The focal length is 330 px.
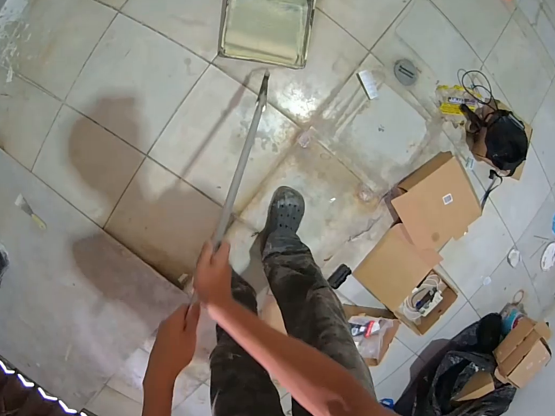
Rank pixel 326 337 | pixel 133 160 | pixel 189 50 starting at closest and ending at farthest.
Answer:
pixel 326 337 < pixel 189 50 < pixel 133 160

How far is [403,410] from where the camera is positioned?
1491mm

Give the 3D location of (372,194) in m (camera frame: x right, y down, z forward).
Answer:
(0.357, -0.056, 1.203)

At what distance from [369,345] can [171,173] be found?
113.4cm

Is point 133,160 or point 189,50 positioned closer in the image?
point 189,50

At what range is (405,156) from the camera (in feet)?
3.800

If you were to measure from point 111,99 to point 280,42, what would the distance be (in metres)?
0.606

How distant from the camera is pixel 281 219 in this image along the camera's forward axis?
1.138 meters

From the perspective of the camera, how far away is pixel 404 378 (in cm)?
155.7

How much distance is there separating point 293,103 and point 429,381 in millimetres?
1479

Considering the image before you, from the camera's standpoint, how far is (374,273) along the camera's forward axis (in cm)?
129.2

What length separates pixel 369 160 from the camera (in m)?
1.170

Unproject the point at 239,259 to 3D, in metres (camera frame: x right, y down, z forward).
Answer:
(-0.145, 0.200, 1.258)

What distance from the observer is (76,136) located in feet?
3.357

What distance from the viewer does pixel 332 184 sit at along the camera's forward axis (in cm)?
118.2

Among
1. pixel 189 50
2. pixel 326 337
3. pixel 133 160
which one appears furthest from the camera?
pixel 133 160

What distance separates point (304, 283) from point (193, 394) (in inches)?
38.72

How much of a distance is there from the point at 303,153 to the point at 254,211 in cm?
27.3

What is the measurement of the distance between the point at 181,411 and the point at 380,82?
1754 mm

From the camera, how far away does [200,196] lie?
1.131m

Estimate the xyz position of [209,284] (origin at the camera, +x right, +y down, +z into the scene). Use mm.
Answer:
(-110, 124, 518)
